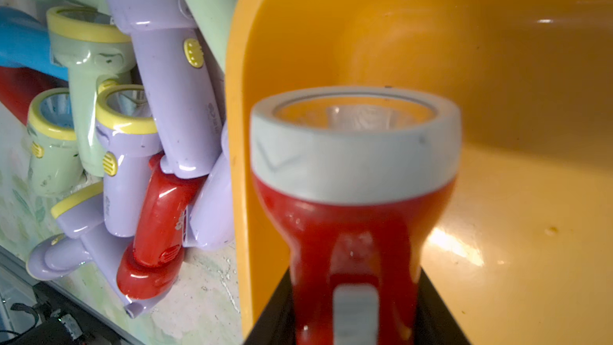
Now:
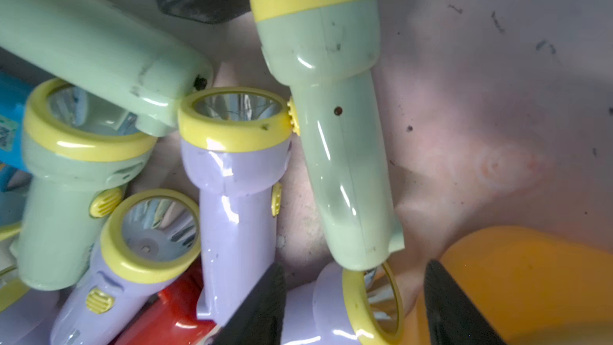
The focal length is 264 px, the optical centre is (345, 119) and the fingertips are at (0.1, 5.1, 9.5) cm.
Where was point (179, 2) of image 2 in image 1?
out of view
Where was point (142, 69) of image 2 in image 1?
out of view
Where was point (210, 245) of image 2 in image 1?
[146, 85]
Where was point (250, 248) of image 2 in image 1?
[171, 84]
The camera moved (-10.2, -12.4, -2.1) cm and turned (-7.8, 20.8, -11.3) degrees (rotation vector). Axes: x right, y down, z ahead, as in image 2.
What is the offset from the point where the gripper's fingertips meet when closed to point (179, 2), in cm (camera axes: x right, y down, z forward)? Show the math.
Same point in image 1: out of view, so can't triangulate
Depth ≈ 9.5 cm
Right of the camera ≈ -6.0 cm
Down from the camera ≈ -4.0 cm
From the fingertips = (right, down, depth) - fingertips = (-6.0, -4.0, 9.5) - (0.1, 5.1, 9.5) = (-6.1, -9.1, 0.0) cm
Between the fingers? no
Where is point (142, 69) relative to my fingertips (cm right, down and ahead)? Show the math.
Same point in image 1: out of view, so can't triangulate
Depth ≈ 10.6 cm
Right of the camera = (x - centre x) × depth / focal length = (142 - 345) × 10.6 / 264 = -8.2 cm
Down from the camera = (y - centre y) × depth / focal length = (69 - 119) × 10.6 / 264 = -2.0 cm
From the fingertips = (right, down, depth) - fingertips = (-8.2, -2.0, 10.6) - (0.1, 5.1, 9.5) = (-8.3, -7.1, 1.1) cm
Between the fingers? no
